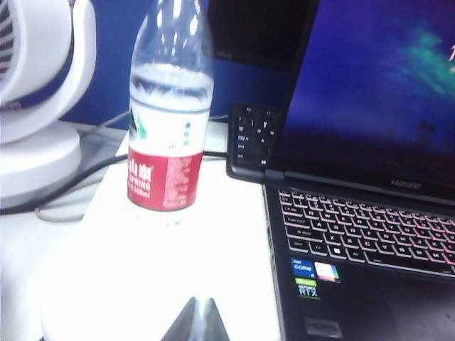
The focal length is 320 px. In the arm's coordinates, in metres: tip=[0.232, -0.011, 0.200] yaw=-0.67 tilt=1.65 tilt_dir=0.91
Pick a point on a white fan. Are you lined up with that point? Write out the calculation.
White fan: at (35, 85)
Spot straight below the gripper: below the picture
Offset right in the picture: about -0.209 m
Offset up in the picture: about 0.289 m
Picture right, in the arm's axes = (cos(yaw), sin(yaw)) = (cos(-0.67), sin(-0.67)) = (0.784, -0.621)
Picture up, in the arm's axes = (-sin(yaw), cos(yaw)) = (0.621, 0.784)
Move = offset right * picture right + offset up * picture up = -0.209 * (0.784, -0.621) + 0.289 * (0.621, 0.784) = (0.016, 0.356) m
New position = tip + move = (0.232, -0.011) + (0.016, 0.356) = (0.248, 0.345) m
Length of the move = sqrt(0.016^2 + 0.356^2) = 0.356 m
Lined up (within 0.02 m)? 0.356 >= 0.02, so no
